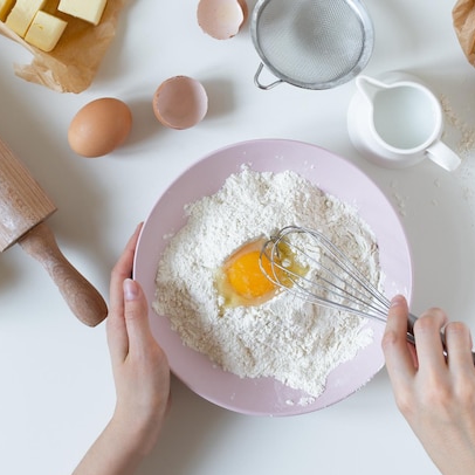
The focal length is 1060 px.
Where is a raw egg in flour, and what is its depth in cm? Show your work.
Pixel: (252, 276)
Edges: (218, 290), (294, 256)
Size in pixels = sqrt((294 - 218)^2 + (290 - 256)^2) = 83 px
Real size: about 6.4 cm
Distance = focal length * real size / size in pixels = 1060 * 6.4 / 83 = 81.7 cm
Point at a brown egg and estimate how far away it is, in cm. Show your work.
Pixel: (100, 128)
Edges: (70, 147), (128, 105)
Size in pixels = sqrt((128 - 70)^2 + (147 - 105)^2) = 72 px
Real size: about 5.5 cm
Distance = focal length * real size / size in pixels = 1060 * 5.5 / 72 = 81.0 cm
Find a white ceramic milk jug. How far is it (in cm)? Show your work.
Pixel: (398, 122)
Edges: (356, 84), (456, 166)
Size in pixels = sqrt((456 - 356)^2 + (166 - 84)^2) = 129 px
Real size: about 10.2 cm
Distance = focal length * real size / size in pixels = 1060 * 10.2 / 129 = 83.8 cm
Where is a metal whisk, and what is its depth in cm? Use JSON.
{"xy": [339, 284], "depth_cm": 82.3}
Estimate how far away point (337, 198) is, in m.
0.842
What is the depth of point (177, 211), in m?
0.831
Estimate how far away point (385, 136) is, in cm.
83.8
